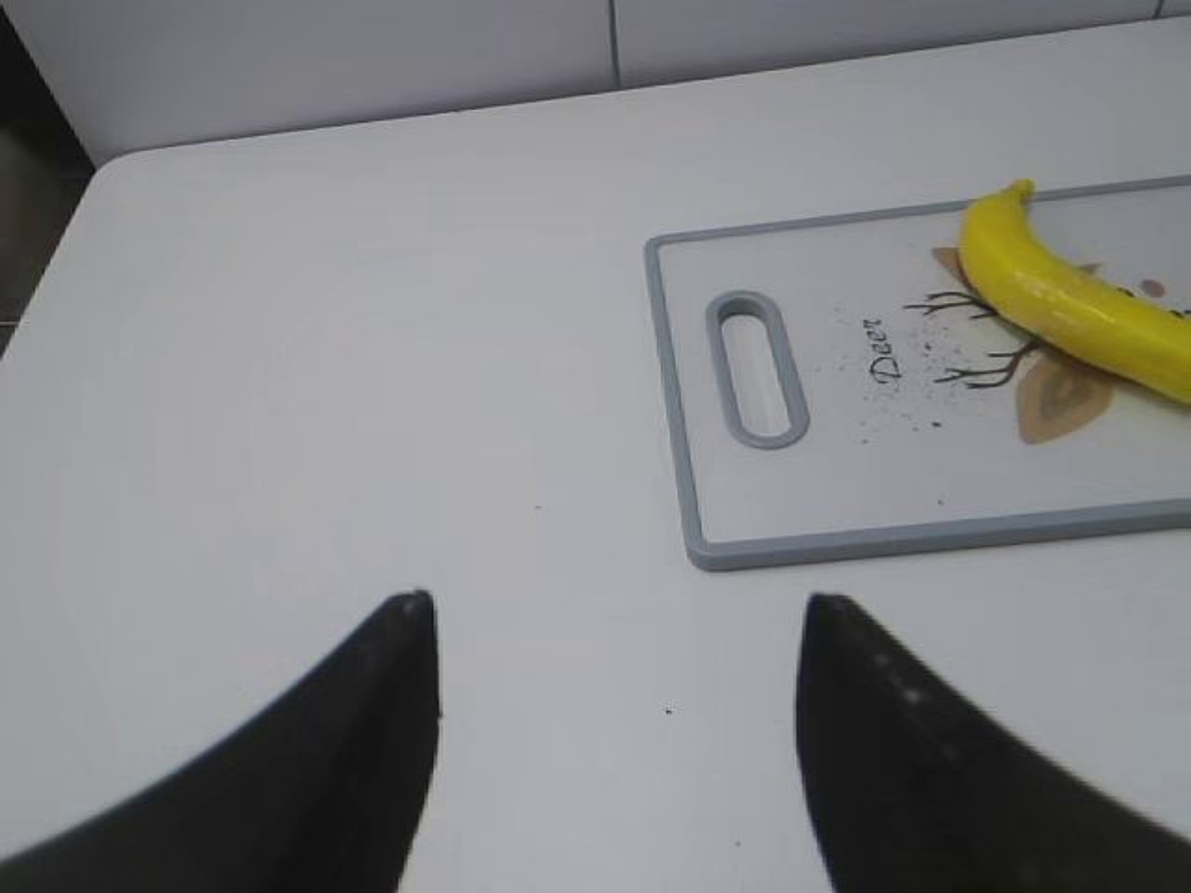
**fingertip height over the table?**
0.233m

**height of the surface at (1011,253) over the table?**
0.036m

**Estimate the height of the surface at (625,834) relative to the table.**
0.000m

